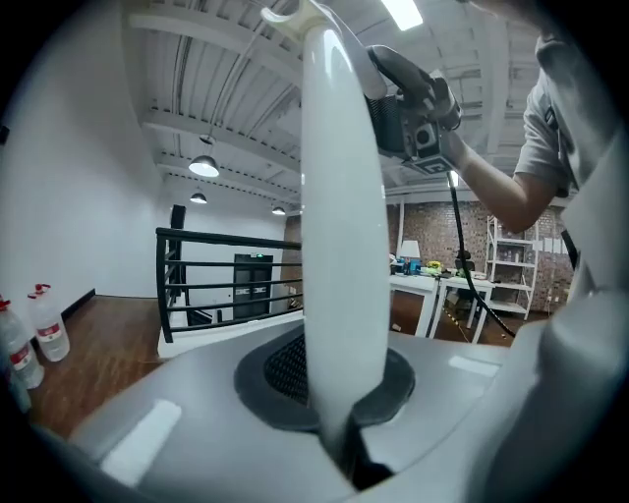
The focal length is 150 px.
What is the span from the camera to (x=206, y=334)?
1024 millimetres

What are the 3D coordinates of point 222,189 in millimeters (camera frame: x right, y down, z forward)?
(-3637, -2344, 5059)

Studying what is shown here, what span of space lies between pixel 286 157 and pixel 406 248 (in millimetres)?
3110

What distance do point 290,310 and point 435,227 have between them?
12.480 ft

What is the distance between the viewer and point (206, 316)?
4.391 metres

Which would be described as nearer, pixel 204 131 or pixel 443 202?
pixel 204 131

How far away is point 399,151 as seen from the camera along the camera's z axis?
164 millimetres

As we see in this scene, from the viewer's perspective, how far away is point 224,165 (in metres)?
3.572

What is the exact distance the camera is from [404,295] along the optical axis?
3.142 meters

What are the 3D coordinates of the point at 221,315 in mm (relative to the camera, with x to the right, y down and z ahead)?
(-3481, 2501, 4720)

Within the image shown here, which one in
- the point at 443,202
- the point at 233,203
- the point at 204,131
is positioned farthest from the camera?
the point at 233,203

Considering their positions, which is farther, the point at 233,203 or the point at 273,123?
the point at 233,203

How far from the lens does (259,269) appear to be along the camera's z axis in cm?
688.6

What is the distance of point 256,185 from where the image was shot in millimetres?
4525

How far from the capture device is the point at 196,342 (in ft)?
2.915

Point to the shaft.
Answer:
(340, 197)

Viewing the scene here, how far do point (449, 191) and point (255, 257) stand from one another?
7.452m

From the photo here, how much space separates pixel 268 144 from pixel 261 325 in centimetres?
332.7
